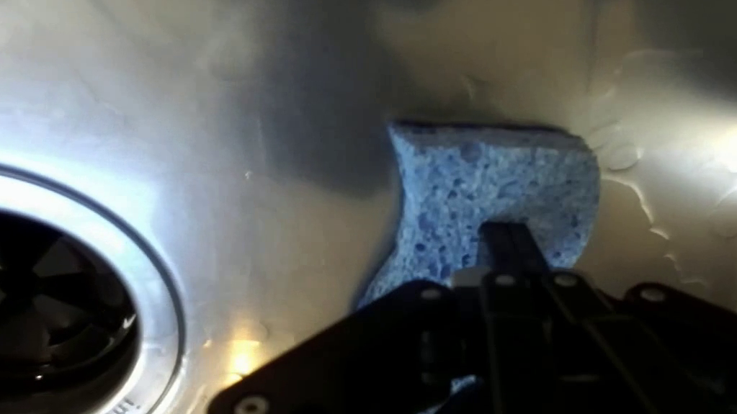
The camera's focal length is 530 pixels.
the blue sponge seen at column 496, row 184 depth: 0.162m
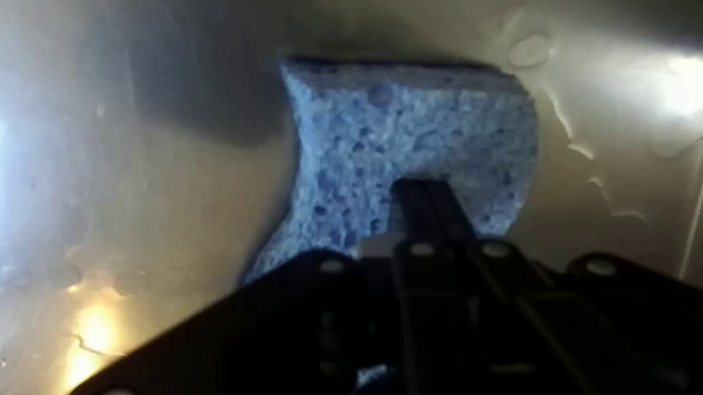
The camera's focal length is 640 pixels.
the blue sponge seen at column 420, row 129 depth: 0.165m
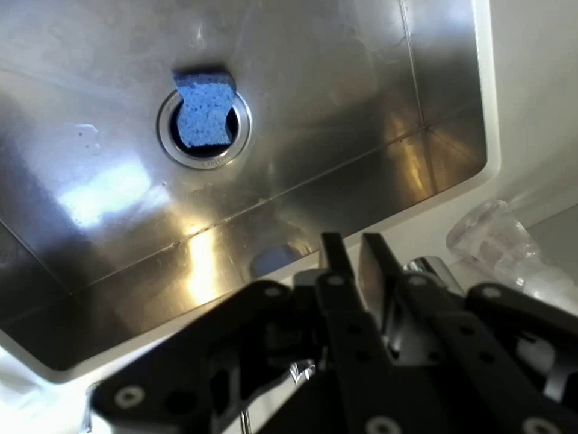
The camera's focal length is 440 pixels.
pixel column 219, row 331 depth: 0.102m
